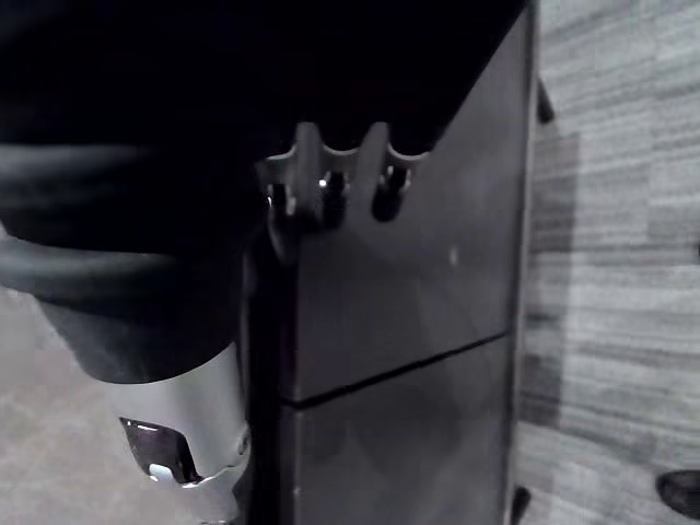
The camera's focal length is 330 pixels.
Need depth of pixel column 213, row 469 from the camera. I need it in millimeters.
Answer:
79 millimeters
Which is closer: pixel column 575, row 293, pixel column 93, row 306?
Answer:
pixel column 93, row 306
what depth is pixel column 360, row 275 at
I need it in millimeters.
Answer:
202 millimeters
